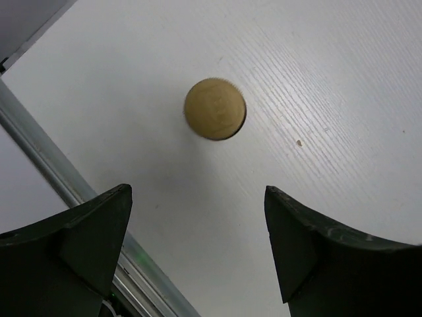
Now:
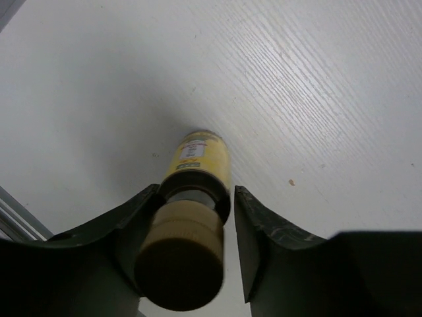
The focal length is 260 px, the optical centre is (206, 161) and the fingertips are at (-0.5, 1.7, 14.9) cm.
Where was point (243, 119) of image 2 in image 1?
[260, 85]
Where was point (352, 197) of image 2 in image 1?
[352, 158]
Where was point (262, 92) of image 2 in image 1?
[276, 64]
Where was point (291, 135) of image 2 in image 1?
[299, 100]
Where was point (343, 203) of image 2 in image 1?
[344, 164]
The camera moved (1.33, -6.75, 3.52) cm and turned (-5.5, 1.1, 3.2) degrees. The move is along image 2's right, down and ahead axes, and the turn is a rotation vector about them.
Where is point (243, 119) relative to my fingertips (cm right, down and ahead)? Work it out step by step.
Match in image 1: (260, 85)
Lens distortion: small
With the camera's turn undone = (260, 85) rotated by (5.5, -1.1, -3.2) degrees = (251, 54)
Shift in y = 54 - 119 = -65 px
Pixels from centre = 54 - 161 = -107 px
Depth = (focal length * move down - pixels from centre * move ahead) / shift = (260 * (-6.75) - (-107) * 3.52) / (-65) = (-1755 - (-376.64)) / (-65) = -1378.36 / (-65) = 21.2 cm
Right of the camera = (x - centre x) * depth / focal length = (243 - 206) * 21.2 / 260 = 3.0 cm
Down from the camera = (y - centre y) * depth / focal length = (119 - 161) * 21.2 / 260 = -3.4 cm
From the fingertips = (right, down, depth) - fingertips = (3.0, -3.4, 21.2) - (-0.5, 1.7, 14.9) = (3.5, -5.1, 6.3) cm
Between the fingers? no
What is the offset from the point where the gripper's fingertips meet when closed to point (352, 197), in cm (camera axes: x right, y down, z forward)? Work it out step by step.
Match in image 1: (352, 158)
Lens distortion: small
With the camera's turn undone = (352, 158) rotated by (5.5, -1.1, -3.2) degrees = (345, 125)
Shift in y = 125 - 197 = -72 px
Pixels from centre = 125 - 161 = -36 px
Depth = (focal length * move down - pixels from centre * move ahead) / shift = (260 * (-6.75) - (-36) * 3.52) / (-72) = (-1755 - (-126.72)) / (-72) = -1628.28 / (-72) = 22.6 cm
Right of the camera ≈ 12.9 cm
Down from the camera ≈ 3.2 cm
From the fingertips = (right, down, depth) - fingertips = (12.9, 3.2, 22.6) - (-0.5, 1.7, 14.9) = (13.4, 1.5, 7.7) cm
Between the fingers? no
